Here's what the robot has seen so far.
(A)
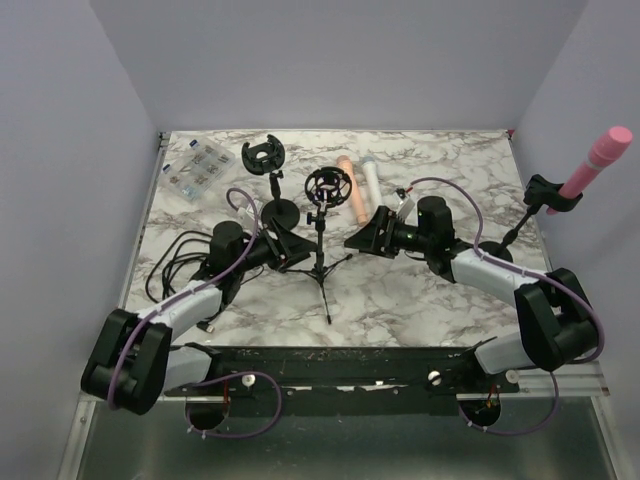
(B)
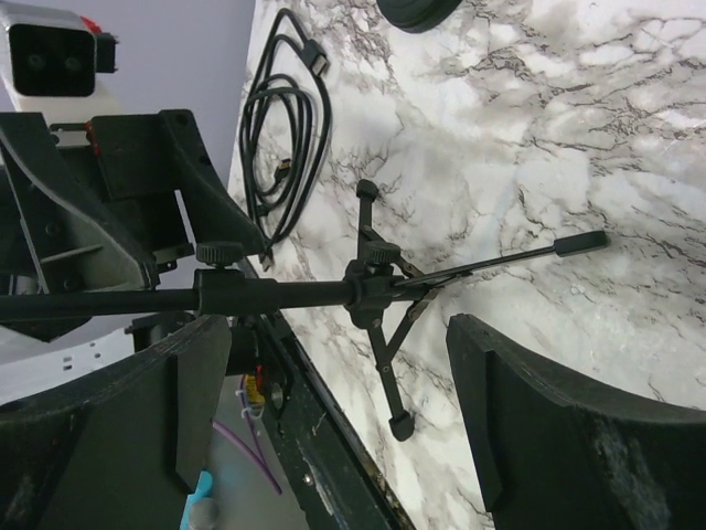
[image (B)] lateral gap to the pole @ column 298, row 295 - 24 millimeters to the left
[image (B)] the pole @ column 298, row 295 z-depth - 230 millimeters
